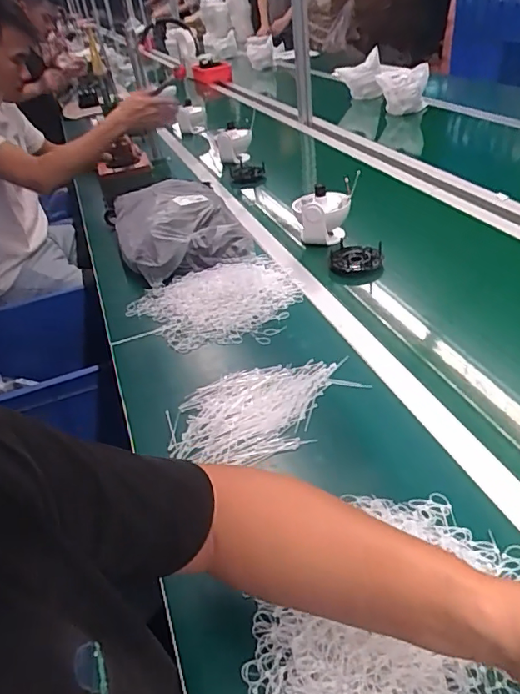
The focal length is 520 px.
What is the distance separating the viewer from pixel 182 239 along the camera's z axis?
1.018m

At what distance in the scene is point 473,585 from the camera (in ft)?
1.036

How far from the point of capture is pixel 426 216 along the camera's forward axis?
1.104 metres

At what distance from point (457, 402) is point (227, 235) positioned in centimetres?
55.1

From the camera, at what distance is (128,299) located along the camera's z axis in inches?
37.84

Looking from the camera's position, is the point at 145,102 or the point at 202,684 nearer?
the point at 202,684

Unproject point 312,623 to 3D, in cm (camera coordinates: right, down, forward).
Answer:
(4.5, 23.5, 44.1)

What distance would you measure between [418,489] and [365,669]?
0.673 ft

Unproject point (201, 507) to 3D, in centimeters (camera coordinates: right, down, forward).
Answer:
(-4.3, 11.9, 38.2)

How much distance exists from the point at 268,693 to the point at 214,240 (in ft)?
2.583

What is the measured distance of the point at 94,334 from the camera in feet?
4.387

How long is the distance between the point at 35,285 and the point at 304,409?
1.050m

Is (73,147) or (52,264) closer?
(73,147)

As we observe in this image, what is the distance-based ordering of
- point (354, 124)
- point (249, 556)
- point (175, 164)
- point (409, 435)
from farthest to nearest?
point (354, 124) > point (175, 164) > point (409, 435) > point (249, 556)

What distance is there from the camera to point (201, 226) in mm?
1040

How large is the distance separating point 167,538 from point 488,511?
1.111ft

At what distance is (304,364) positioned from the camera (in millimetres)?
744

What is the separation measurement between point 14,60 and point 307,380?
1054 millimetres

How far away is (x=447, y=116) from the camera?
76.75 inches

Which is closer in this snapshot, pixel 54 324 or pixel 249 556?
pixel 249 556

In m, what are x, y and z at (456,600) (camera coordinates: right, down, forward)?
(0.119, 0.154, 0.314)

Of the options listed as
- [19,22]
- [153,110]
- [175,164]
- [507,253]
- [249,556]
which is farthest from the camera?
[175,164]

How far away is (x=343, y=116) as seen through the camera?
2190mm
